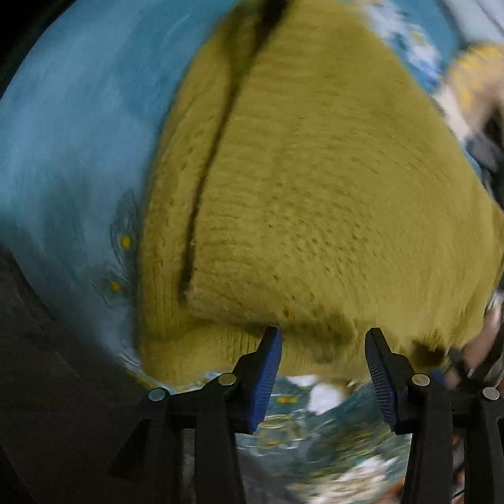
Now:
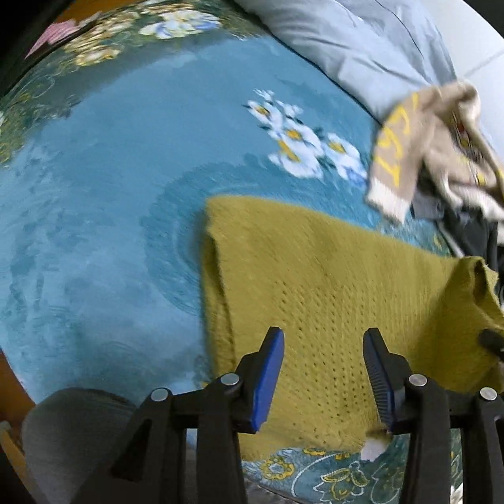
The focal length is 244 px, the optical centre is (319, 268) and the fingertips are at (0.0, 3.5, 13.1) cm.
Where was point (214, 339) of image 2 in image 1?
[160, 169]
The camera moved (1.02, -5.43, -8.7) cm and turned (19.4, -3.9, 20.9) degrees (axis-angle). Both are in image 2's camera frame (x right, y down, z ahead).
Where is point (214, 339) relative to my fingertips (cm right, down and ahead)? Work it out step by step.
Same point in image 1: (160, 169)
Lens distortion: too large to triangulate
Depth ≈ 20.8 cm
Right of the camera ≈ -9.9 cm
Down from the camera ≈ 6.7 cm
From the fingertips = (right, down, depth) - fingertips = (-9.9, 6.7, 20.8) - (0.0, 3.5, 13.1) = (-9.9, 3.2, 7.7) cm
Between the fingers? no
